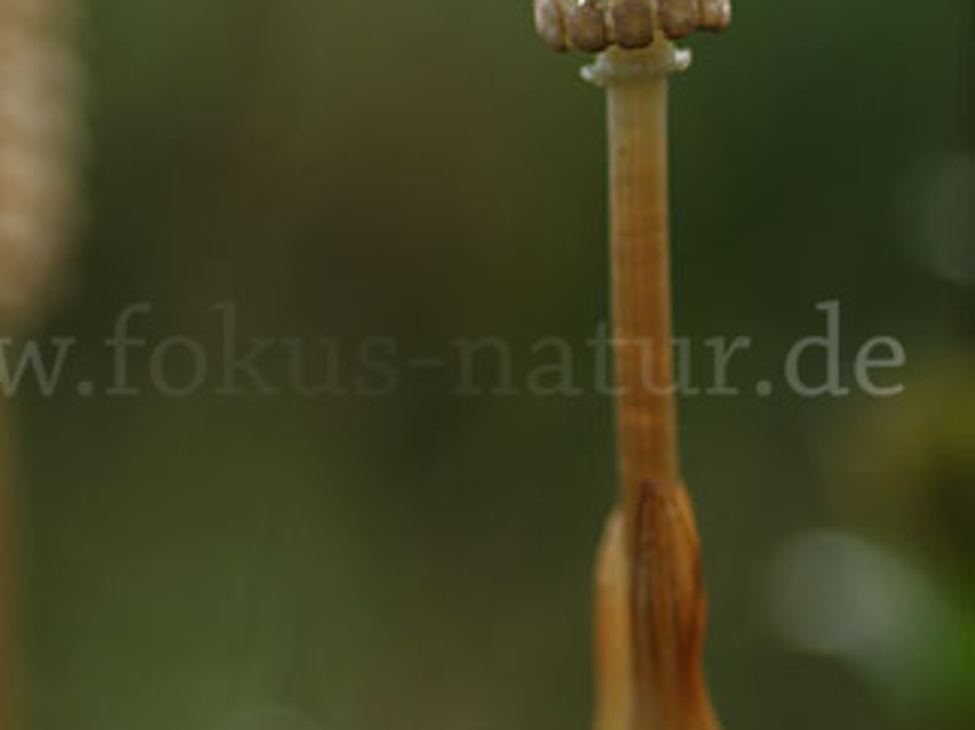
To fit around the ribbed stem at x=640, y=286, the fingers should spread 0.002m.
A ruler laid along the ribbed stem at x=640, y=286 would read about 0.014m.
